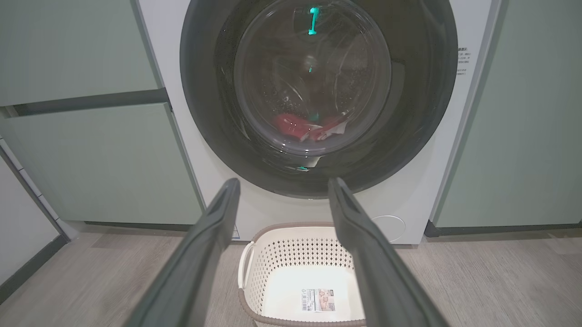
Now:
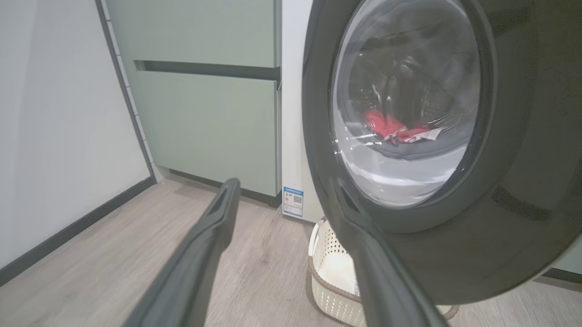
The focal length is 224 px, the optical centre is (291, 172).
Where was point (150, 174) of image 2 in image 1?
[59, 233]
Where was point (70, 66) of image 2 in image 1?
out of view
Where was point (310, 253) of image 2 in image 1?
[240, 285]
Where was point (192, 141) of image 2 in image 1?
[95, 186]
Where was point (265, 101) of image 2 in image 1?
[161, 127]
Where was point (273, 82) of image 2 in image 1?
[164, 105]
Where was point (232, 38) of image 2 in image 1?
[101, 64]
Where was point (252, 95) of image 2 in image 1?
[144, 122]
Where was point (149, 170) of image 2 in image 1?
[57, 229]
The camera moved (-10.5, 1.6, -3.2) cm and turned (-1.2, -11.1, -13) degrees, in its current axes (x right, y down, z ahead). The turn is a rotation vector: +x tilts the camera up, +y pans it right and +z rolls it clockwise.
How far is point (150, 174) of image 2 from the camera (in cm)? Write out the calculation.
Match in image 1: (59, 233)
Lens distortion: too large to triangulate
Estimated depth ≈ 99.9 cm
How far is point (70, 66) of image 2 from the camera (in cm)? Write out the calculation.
Match in image 1: out of view, so can't triangulate
Estimated depth ≈ 63.4 cm
